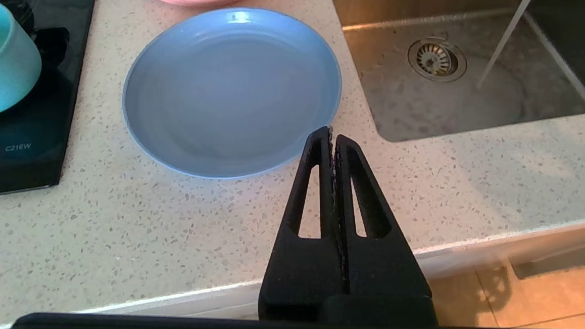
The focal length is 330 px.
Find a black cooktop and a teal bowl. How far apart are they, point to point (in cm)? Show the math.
Black cooktop: pixel (19, 145), depth: about 28.4 cm
Teal bowl: pixel (2, 64), depth: about 26.8 cm
Gap in the image plane: about 6.6 cm
Depth gap = 28.4 - 26.8 = 1.6 cm
Straight-line distance = sqrt(gap in the image plane^2 + depth gap^2) = sqrt(6.6^2 + 1.6^2) = 6.8 cm
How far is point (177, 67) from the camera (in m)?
0.328
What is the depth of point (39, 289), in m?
0.236
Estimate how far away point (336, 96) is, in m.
0.291
